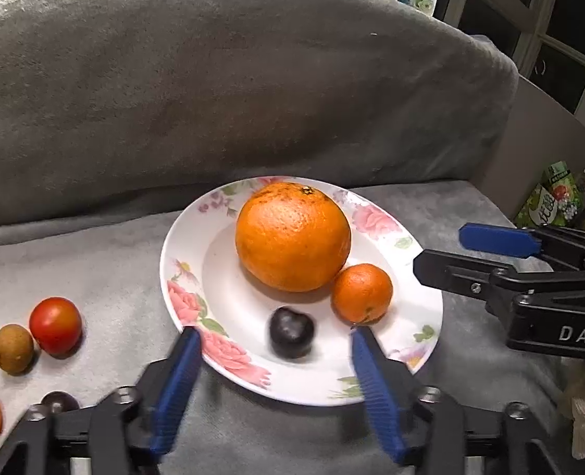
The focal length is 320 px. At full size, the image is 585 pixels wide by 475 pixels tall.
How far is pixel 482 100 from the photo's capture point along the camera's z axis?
0.311 metres

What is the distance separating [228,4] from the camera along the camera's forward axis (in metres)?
0.155

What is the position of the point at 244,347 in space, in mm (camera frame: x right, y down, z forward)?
(-25, 57, 159)

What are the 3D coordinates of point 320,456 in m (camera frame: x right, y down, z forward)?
(0.015, 0.111, 0.135)

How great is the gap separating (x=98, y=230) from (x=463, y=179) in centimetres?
44.0

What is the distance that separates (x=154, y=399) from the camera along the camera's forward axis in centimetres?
7.2

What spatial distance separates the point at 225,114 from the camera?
8.12 inches

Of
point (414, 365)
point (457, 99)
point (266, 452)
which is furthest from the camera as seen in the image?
point (457, 99)

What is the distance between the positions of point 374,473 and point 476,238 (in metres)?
0.160

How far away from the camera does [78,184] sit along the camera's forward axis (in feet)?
0.626

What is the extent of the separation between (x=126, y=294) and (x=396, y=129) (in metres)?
0.280

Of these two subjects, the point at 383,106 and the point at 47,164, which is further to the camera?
the point at 383,106

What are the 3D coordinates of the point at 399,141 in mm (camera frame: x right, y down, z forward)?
(111, -99, 308)

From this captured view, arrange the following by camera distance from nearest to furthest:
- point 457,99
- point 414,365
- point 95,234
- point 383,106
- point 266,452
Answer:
1. point 266,452
2. point 414,365
3. point 95,234
4. point 383,106
5. point 457,99

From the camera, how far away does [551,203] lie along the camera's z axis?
54.5 centimetres

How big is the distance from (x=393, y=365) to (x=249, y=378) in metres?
0.071

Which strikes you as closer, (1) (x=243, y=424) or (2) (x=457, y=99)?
(1) (x=243, y=424)

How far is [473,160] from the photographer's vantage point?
0.379 metres

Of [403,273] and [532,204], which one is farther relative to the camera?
[532,204]

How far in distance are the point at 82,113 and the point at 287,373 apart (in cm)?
19.3

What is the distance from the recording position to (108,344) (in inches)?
6.09

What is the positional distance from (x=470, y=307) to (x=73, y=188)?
0.324 metres

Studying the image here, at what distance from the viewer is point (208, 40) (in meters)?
0.164
